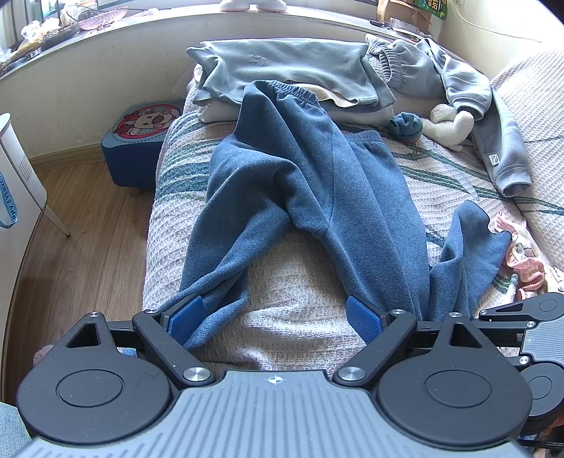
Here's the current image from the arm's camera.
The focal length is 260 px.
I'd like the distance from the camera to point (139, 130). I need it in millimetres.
around 609 mm
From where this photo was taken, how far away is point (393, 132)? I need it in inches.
around 14.0 in
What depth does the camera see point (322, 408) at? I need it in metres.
around 0.048 m
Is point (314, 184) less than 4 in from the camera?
no
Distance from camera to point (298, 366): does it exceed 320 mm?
no
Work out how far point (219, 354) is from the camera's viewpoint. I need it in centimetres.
around 16.5 cm
